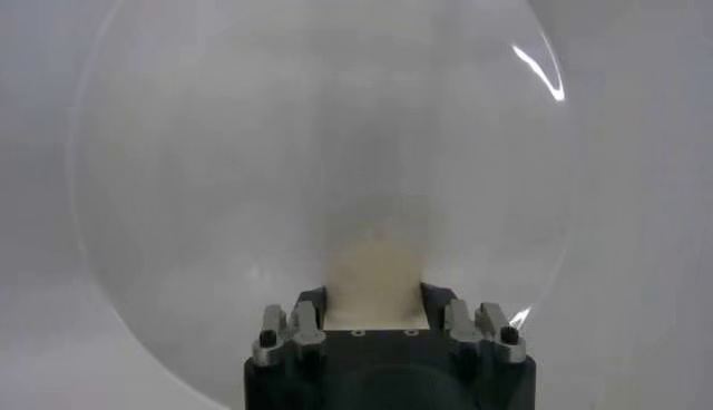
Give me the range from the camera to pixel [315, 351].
I'd say 0.146 m.
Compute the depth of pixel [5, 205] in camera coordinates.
Looks like 0.200 m.
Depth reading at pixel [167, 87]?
Around 0.201 m.
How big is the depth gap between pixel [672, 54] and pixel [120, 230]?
About 0.107 m further away.
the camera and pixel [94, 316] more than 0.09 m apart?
yes
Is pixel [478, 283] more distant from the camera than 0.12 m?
yes
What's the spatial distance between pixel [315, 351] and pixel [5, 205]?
That's roughly 0.194 m.
